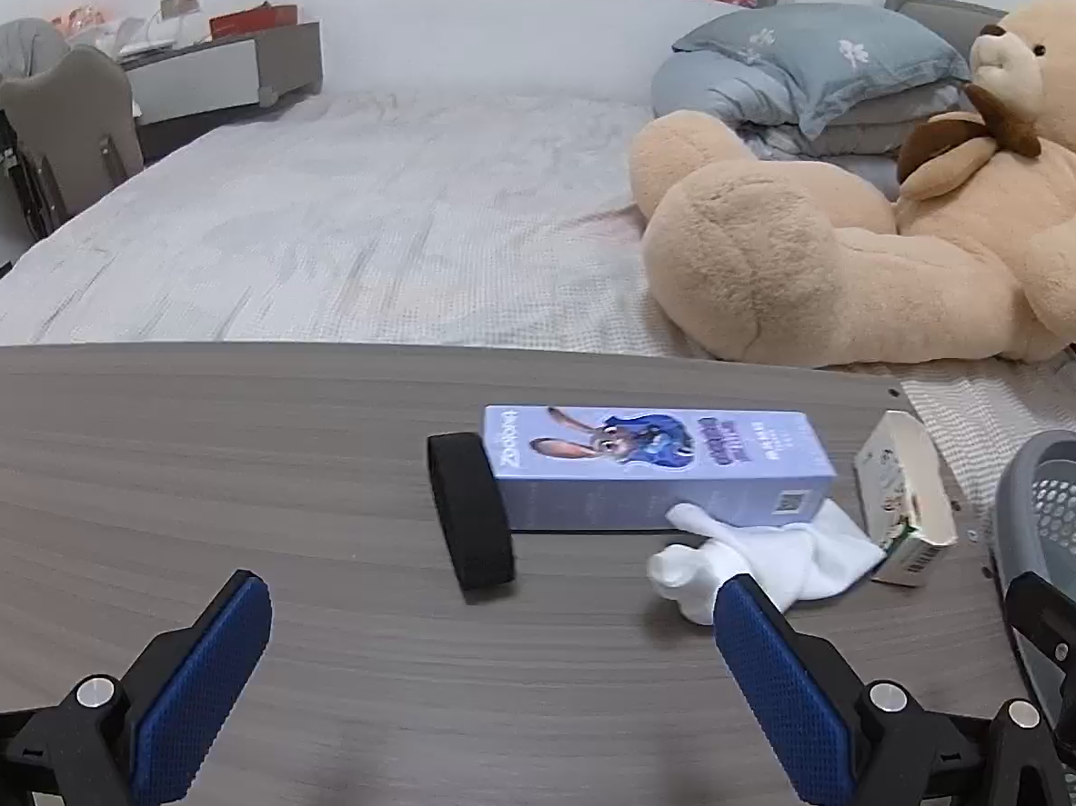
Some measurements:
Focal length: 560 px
The huge teddy bear lies, in relation to the purple carton @ (566, 466), on the right side of it in the image.
The answer for where the huge teddy bear is vertically in the image relative to the purple carton @ (566, 466) is up.
the huge teddy bear is the destination; in depth from the camera, the purple carton @ (566, 466) goes farther
